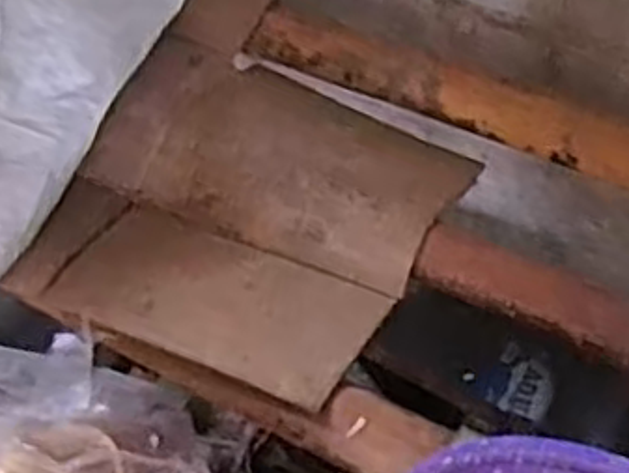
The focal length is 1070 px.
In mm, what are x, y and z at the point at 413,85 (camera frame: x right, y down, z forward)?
(88, -131, 933)

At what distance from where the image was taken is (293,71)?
1015 millimetres

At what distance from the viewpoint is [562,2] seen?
3.051 feet

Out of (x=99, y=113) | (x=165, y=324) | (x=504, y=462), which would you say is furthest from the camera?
(x=99, y=113)

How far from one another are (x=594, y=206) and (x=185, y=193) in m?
0.466

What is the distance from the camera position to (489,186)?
1.207 meters

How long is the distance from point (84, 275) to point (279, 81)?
0.271m

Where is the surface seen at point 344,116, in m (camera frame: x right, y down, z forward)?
(0.029, -0.106, 0.966)

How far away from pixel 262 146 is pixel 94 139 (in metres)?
0.133

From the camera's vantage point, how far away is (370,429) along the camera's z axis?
0.740m

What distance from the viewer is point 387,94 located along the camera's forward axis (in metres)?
0.944

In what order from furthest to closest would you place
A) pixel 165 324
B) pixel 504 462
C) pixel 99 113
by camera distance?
1. pixel 99 113
2. pixel 165 324
3. pixel 504 462

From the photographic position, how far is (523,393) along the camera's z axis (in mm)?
1235

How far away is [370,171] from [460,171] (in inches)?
3.72

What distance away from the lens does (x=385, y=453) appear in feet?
2.424

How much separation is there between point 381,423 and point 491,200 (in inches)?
20.89

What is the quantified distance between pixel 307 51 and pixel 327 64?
0.022 m

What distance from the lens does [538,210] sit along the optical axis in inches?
48.00

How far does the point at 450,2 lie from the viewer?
1060 mm

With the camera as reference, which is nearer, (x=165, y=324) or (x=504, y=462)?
(x=504, y=462)

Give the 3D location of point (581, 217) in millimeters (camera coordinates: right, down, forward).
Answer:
(299, -21, 1172)
